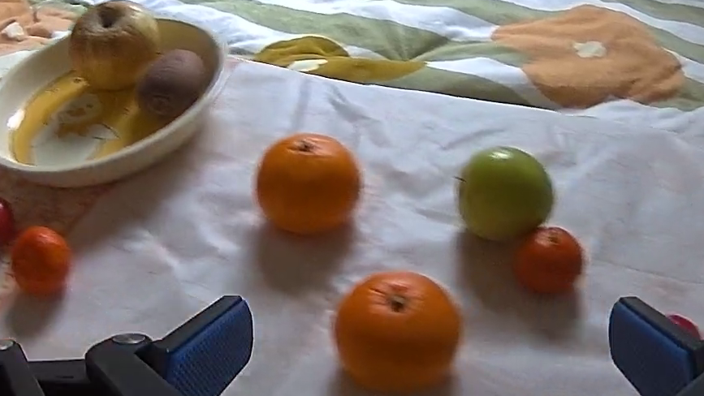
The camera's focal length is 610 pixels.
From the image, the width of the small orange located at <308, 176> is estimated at 5.8 centimetres.
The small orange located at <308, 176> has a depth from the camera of 31.6 centimetres.
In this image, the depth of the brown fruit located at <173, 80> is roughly 38.8 centimetres.
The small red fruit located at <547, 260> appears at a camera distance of 30.2 centimetres.
